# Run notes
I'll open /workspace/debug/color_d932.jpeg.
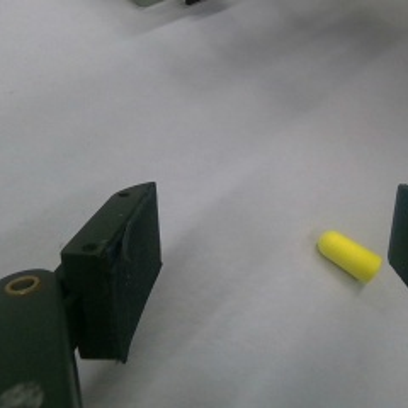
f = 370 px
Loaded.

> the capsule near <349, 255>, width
~12 millimetres
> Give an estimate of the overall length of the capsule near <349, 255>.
~26 millimetres
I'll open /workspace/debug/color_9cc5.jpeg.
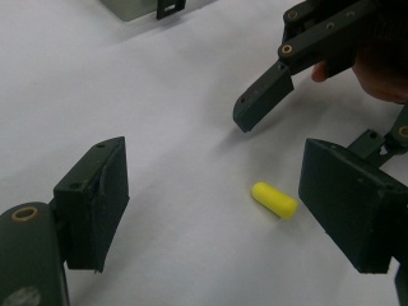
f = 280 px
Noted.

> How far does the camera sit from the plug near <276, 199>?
~152 millimetres
